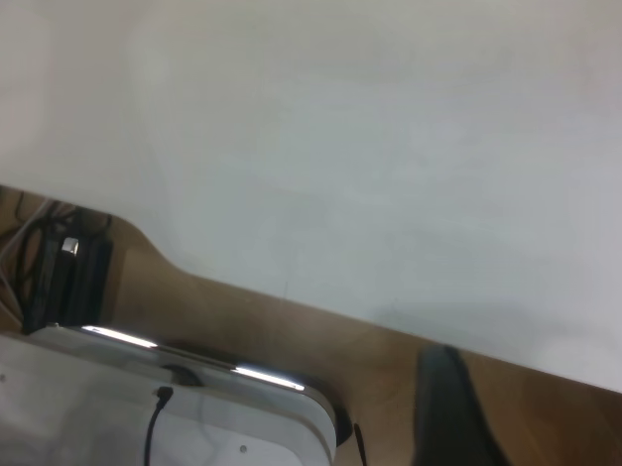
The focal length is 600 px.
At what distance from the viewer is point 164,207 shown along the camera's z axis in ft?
1.329

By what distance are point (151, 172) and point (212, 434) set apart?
0.383 meters

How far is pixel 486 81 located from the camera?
397 millimetres

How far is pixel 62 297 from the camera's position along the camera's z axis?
124.9 centimetres

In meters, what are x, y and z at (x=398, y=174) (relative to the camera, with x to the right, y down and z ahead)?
(0.057, -0.039, 0.396)

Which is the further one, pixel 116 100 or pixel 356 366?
pixel 356 366

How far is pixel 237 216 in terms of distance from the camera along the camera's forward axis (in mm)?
401

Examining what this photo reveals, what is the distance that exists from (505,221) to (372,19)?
0.525ft

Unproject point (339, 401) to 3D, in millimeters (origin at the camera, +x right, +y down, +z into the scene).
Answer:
(59, 344, 1232)

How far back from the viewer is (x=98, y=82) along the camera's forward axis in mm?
417

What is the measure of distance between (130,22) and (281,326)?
2.966 ft

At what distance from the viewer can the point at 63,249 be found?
1260 mm

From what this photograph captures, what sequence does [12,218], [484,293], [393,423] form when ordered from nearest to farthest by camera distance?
1. [484,293]
2. [393,423]
3. [12,218]

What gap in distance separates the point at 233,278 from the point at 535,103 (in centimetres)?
22.6

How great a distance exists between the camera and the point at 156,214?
0.405 meters

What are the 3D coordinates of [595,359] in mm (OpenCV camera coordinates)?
(174, 77, 374)

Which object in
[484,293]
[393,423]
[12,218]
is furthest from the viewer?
[12,218]

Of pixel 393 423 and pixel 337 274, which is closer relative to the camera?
pixel 337 274

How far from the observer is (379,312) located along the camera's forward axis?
0.386m

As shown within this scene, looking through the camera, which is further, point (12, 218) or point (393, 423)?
point (12, 218)

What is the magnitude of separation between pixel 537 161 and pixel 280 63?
0.179m

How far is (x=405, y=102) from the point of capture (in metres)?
0.400

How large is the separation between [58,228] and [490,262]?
3.615ft
